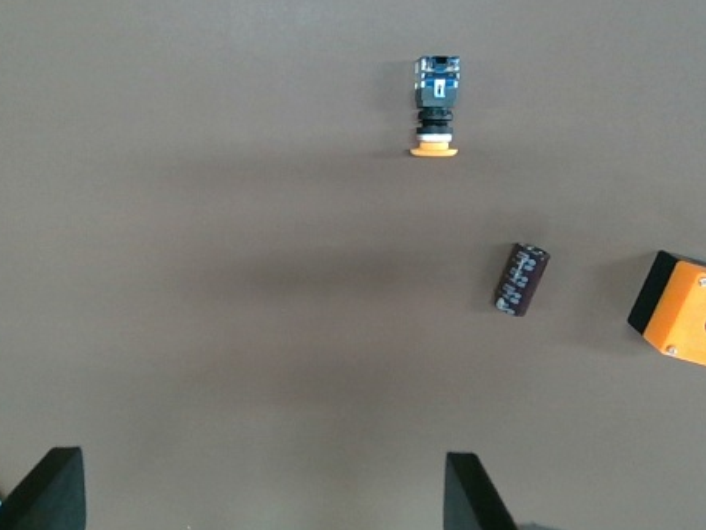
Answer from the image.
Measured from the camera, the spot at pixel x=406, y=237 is 22 inches away.
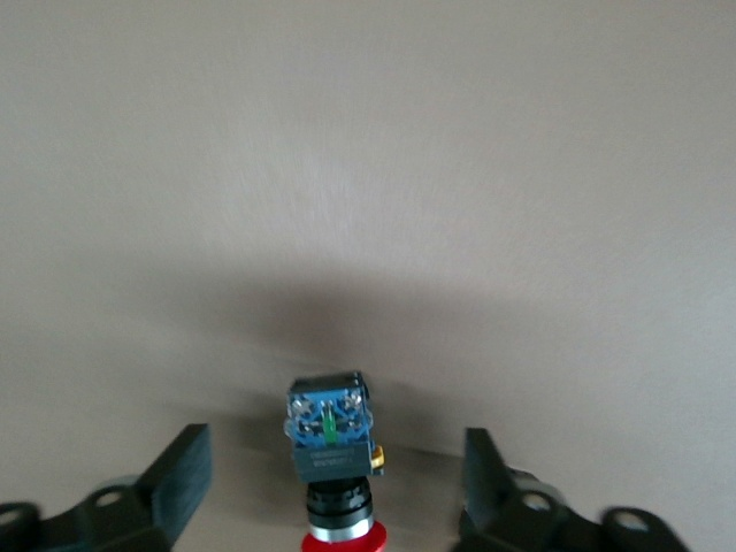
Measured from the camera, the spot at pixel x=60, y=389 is 8 inches away.
